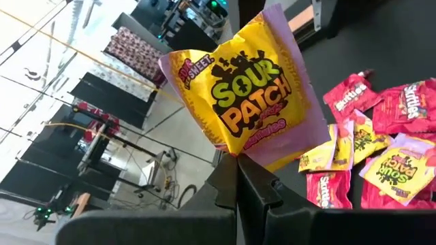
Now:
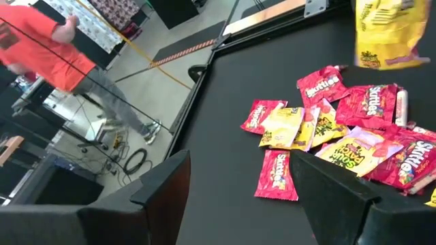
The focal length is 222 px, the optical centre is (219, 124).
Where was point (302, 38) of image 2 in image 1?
[319, 51]
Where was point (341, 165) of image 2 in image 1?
[391, 180]
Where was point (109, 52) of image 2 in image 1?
[146, 101]
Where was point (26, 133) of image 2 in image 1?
[91, 189]
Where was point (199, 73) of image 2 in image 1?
hidden
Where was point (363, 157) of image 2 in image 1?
[415, 168]
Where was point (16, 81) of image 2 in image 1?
[78, 144]
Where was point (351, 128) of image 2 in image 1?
[393, 137]
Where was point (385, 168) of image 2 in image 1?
out of view
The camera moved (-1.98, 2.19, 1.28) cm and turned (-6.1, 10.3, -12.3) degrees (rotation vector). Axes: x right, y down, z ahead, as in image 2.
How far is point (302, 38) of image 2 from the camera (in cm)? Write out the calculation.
Match in image 1: (319, 51)
Lens distortion: small
With the camera's turn undone = (319, 51) rotated by (6.1, -10.3, 12.3) degrees = (292, 48)
Parallax in x = 292 - 302 = -10 px
Pixels from centre = 292 - 219 = 73 px
Depth = (focal length * move right - pixels from centre * move ahead) / parallax = (222 * (-1.98) - 73 * 1.28) / (-10) = (-439.56 - 93.44) / (-10) = -533 / (-10) = 53.3 cm
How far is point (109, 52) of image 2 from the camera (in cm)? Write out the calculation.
Match in image 1: (146, 101)
Lens distortion: small
With the camera's turn undone = (146, 101) rotated by (6.1, -10.3, 12.3) degrees = (107, 53)
Parallax in x = 107 - 109 = -2 px, too small to triangulate
Depth ~ 486.2 cm
